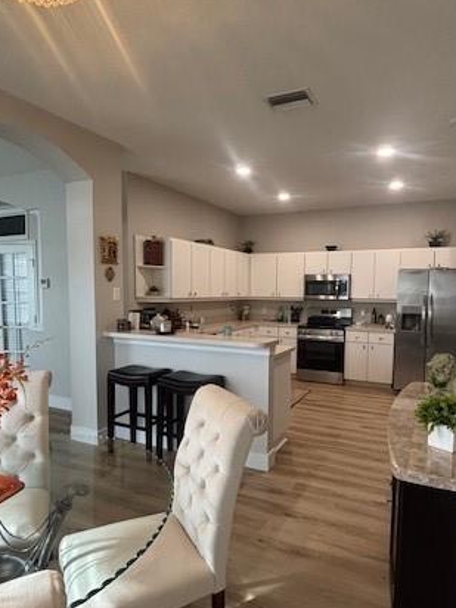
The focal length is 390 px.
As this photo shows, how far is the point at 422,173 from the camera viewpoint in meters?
4.43

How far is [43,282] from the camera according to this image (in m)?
5.18

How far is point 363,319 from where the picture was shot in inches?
248

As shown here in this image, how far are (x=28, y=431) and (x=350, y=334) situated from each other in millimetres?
4819

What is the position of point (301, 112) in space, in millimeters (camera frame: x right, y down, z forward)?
(597, -1489, 3084)

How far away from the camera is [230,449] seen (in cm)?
143

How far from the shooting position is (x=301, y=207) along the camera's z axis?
6524 millimetres

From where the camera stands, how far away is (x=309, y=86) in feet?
8.84

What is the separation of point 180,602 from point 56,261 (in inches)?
175

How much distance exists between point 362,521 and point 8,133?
3712 mm

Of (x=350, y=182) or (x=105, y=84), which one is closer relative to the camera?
(x=105, y=84)

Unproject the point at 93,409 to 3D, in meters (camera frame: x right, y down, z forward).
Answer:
(-1.23, 1.00, 3.70)

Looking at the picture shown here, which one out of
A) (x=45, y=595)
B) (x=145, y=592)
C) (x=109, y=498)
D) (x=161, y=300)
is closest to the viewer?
(x=45, y=595)

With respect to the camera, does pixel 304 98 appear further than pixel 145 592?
Yes

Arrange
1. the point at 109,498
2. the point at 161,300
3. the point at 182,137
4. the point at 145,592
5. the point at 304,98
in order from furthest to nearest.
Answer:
1. the point at 161,300
2. the point at 182,137
3. the point at 304,98
4. the point at 109,498
5. the point at 145,592

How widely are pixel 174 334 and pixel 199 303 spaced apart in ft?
7.70

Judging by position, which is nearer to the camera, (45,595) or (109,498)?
(45,595)

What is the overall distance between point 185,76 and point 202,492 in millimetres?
2499

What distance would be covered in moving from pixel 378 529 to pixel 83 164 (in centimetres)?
362

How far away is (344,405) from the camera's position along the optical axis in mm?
4782

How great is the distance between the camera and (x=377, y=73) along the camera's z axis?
2484 millimetres

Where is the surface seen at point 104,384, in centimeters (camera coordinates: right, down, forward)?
(-115, 77, 375)

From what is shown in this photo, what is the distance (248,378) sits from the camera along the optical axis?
3.28m
